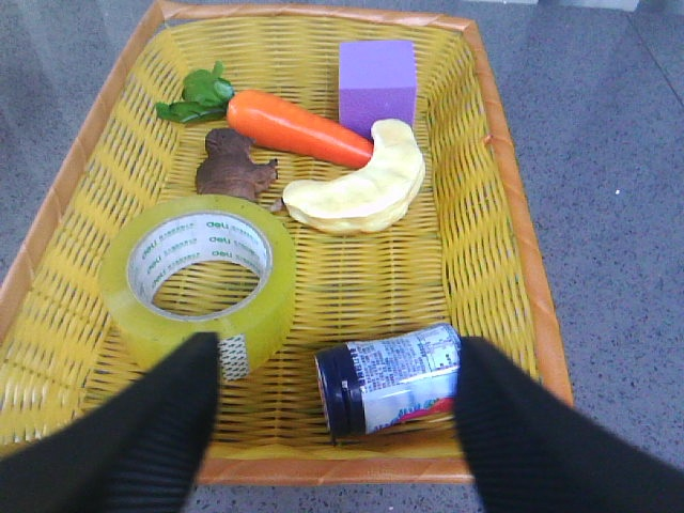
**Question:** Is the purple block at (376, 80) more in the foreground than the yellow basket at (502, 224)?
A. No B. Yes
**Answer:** A

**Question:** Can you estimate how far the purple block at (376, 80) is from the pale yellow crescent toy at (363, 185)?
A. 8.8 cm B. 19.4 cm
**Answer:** A

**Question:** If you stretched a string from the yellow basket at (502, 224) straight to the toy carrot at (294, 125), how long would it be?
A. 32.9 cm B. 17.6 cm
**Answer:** B

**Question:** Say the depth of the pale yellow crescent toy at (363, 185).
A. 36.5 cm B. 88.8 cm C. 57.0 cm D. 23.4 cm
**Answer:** A

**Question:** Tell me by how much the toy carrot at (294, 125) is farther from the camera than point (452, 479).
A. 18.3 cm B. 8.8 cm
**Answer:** A

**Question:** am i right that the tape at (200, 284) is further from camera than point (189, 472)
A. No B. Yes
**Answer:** B

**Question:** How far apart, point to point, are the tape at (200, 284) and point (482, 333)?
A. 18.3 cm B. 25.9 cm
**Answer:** A

